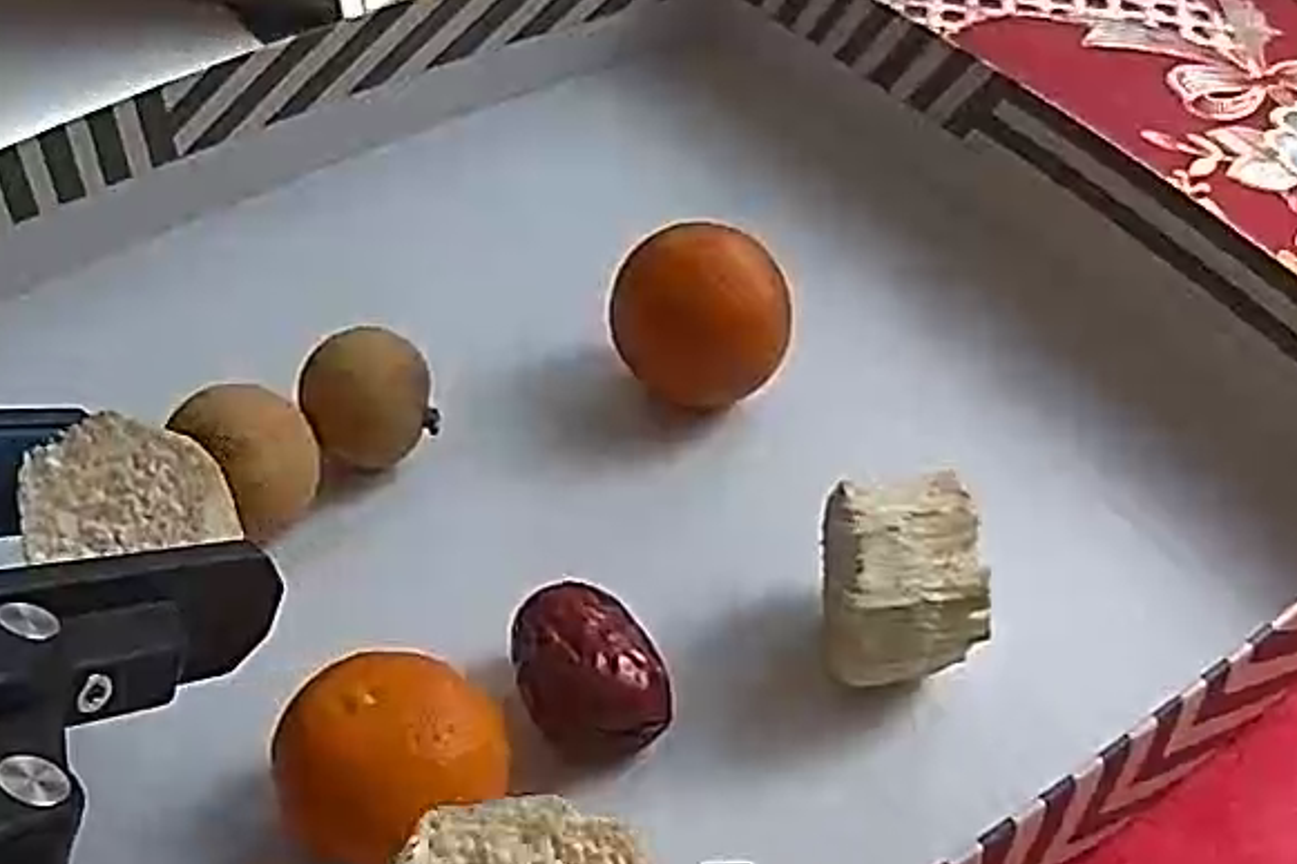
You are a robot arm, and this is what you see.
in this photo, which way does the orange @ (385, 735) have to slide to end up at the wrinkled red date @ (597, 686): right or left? right
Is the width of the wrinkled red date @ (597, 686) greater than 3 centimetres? no
